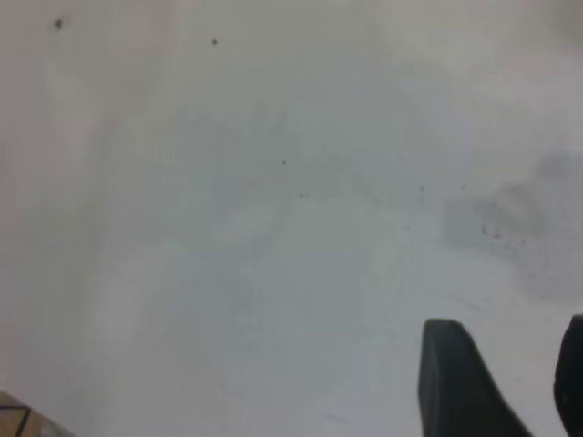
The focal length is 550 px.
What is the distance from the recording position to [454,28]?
0.661 feet

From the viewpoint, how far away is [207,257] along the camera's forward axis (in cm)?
27.1

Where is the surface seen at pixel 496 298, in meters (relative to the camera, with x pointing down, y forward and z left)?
(0.030, 0.222, -0.083)

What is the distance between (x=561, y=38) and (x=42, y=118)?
24.0 cm

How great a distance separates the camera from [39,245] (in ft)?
1.027

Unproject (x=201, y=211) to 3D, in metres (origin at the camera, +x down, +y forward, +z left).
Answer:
(-0.006, 0.265, 0.041)

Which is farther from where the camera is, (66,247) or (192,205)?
(66,247)

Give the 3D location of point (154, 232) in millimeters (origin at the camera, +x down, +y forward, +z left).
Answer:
(5, 279, 67)

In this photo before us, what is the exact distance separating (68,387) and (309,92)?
9.18 inches

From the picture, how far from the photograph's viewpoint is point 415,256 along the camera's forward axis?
0.754 feet

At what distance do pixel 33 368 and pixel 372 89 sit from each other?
0.878ft

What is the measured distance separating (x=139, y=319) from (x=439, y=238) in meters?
0.165

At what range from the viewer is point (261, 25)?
22.9cm

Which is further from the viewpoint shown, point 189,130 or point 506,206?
point 189,130

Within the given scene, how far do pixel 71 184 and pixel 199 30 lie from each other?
0.363ft

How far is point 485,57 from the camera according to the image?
20.0cm

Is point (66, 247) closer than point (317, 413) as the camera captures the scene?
No

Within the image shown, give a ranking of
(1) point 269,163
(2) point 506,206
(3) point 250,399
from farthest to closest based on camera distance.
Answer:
(3) point 250,399 → (1) point 269,163 → (2) point 506,206

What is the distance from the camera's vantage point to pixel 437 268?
228mm

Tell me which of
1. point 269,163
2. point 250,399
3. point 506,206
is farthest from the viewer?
point 250,399

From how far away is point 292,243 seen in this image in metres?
0.251

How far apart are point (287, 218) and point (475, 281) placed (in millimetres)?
84

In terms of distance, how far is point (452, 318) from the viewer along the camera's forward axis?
0.231 metres
